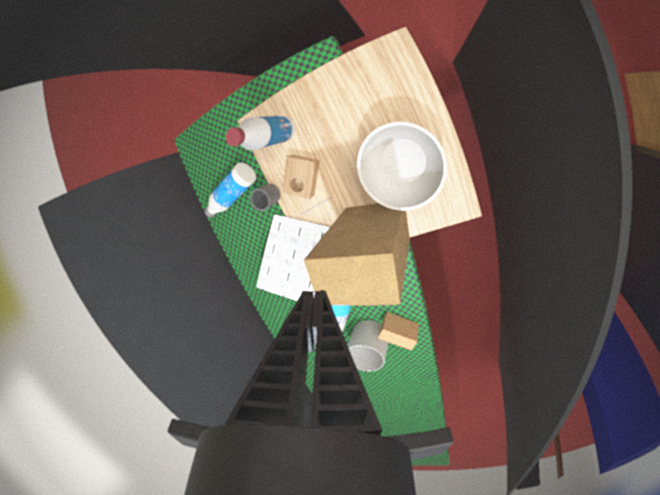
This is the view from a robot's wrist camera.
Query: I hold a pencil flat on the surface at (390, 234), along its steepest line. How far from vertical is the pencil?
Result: 0 deg
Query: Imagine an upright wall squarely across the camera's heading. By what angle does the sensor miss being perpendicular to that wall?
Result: 34 deg
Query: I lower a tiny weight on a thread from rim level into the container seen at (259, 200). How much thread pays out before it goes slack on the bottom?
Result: 44 mm
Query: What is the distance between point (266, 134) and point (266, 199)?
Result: 208 mm
